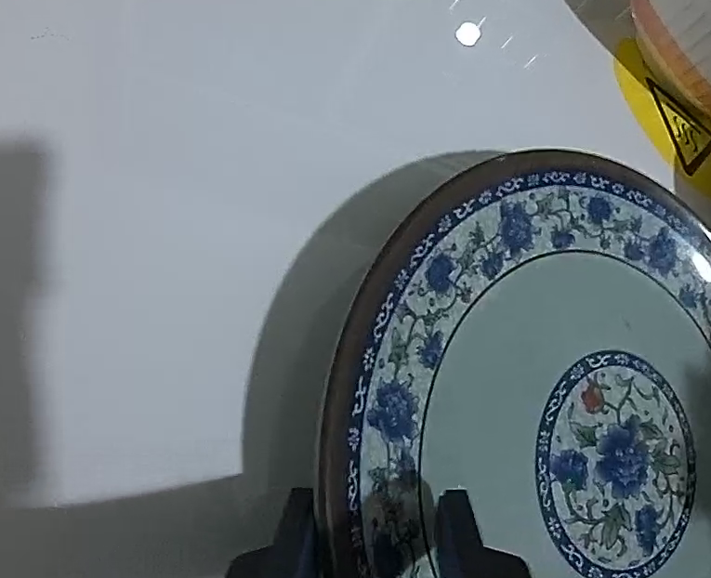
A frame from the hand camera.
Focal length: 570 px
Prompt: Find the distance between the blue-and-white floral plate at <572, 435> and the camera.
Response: 151 millimeters

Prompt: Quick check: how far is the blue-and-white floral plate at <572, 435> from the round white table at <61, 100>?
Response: 173 millimeters

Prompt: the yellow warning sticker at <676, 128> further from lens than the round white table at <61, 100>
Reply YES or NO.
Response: YES

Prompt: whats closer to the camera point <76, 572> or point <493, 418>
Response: point <76, 572>

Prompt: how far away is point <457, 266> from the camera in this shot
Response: 145 millimeters

